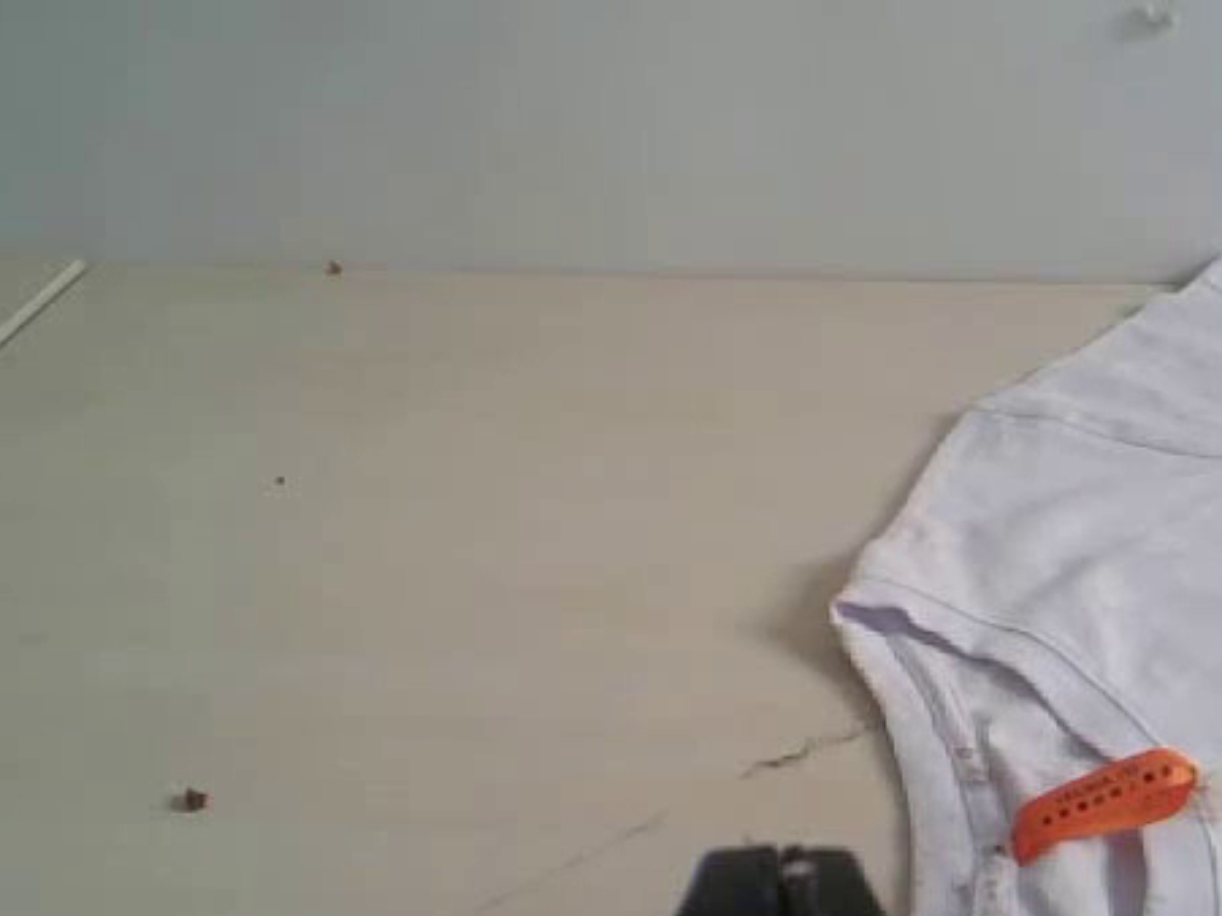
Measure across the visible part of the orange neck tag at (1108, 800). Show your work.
Physical size ~ 5.1 cm
Edge pixels: (1011, 832), (1199, 771)
Apparent size = sqrt((1199 - 1011)**2 + (832 - 771)**2) = 198 px
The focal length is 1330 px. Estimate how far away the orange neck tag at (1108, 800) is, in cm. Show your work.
Depth = focal length * physical size / apparent size = 1330 * 5.1 / 198 = 34.3 cm
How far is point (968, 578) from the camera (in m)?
0.457
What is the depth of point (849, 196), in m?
0.648
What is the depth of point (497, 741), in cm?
38.9
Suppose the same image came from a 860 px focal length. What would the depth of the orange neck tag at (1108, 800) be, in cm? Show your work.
Depth = focal length * physical size / apparent size = 860 * 5.1 / 198 = 22.2 cm
